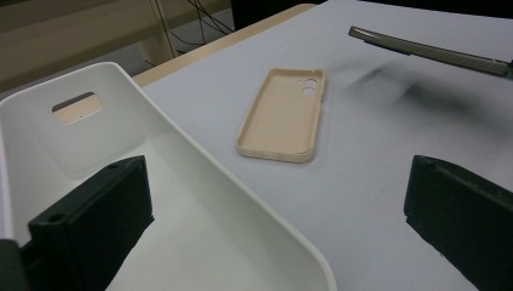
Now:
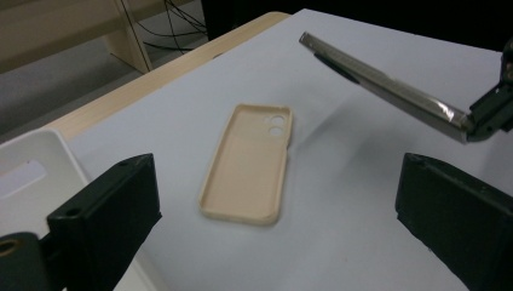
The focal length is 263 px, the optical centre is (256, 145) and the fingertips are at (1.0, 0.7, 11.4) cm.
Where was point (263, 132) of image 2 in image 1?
[296, 92]
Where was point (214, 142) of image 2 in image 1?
[249, 99]
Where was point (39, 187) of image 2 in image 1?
[95, 120]
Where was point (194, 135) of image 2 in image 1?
[229, 95]
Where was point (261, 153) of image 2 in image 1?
[295, 107]
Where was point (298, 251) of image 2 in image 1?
[333, 183]
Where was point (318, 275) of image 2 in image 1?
[355, 204]
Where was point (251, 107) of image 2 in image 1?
[284, 71]
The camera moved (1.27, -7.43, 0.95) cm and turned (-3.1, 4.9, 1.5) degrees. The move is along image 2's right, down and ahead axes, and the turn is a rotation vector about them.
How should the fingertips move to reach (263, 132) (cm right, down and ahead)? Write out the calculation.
In image 1: (296, 92)
Lens distortion: small
Corrected for the turn = (296, 92) rotated by (3.1, -4.9, -1.5) degrees = (272, 77)
Disparity in y = 77 - 132 = -55 px
Pixels from centre = 77 - 145 = -68 px
Depth = (focal length * move down - pixels from centre * move ahead) / disparity = (263 * (-7.43) - (-68) * 0.95) / (-55) = (-1954.09 - (-64.6)) / (-55) = -1889.49 / (-55) = 34.4 cm
Right of the camera = (x - centre x) * depth / focal length = (263 - 256) * 34.4 / 263 = 0.9 cm
Down from the camera = (y - centre y) * depth / focal length = (132 - 145) * 34.4 / 263 = -1.7 cm
From the fingertips = (right, down, depth) - fingertips = (0.9, -1.7, 34.4) - (1.0, 0.7, 11.4) = (-0.1, -2.4, 23.0) cm
If I closed now, would that point be between the fingertips? no
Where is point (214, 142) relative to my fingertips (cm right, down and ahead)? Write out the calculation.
In image 1: (249, 99)
Lens distortion: small
Corrected for the turn = (249, 99) rotated by (3.1, -4.9, -1.5) degrees = (225, 84)
Disparity in y = 84 - 142 = -58 px
Pixels from centre = 84 - 145 = -61 px
Depth = (focal length * move down - pixels from centre * move ahead) / disparity = (263 * (-7.43) - (-61) * 0.95) / (-58) = (-1954.09 - (-57.95)) / (-58) = -1896.14 / (-58) = 32.7 cm
Right of the camera = (x - centre x) * depth / focal length = (214 - 256) * 32.7 / 263 = -5.2 cm
Down from the camera = (y - centre y) * depth / focal length = (142 - 145) * 32.7 / 263 = -0.4 cm
From the fingertips = (right, down, depth) - fingertips = (-5.2, -0.4, 32.7) - (1.0, 0.7, 11.4) = (-6.2, -1.1, 21.3) cm
If I closed now, would that point be between the fingertips? no
